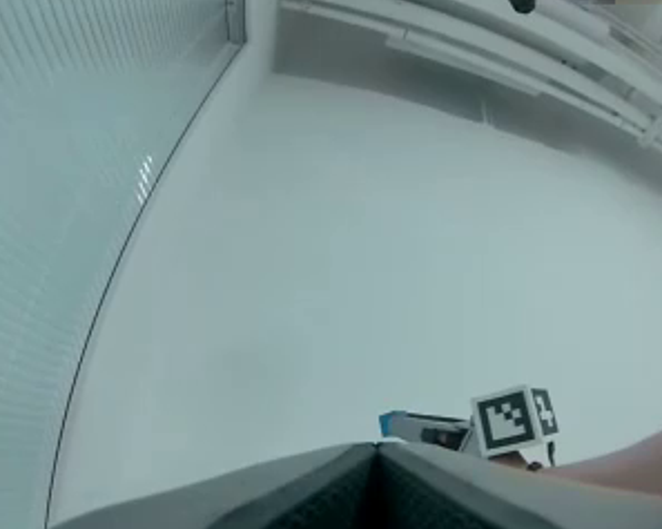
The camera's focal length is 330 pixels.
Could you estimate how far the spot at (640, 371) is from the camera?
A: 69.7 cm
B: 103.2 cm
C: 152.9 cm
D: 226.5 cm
B
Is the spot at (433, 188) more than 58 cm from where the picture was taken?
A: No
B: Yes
B
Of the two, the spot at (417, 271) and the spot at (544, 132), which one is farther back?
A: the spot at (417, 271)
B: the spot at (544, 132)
B
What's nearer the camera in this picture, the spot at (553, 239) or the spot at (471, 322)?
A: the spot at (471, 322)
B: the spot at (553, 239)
A
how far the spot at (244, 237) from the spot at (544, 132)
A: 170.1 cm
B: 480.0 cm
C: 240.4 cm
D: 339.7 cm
A
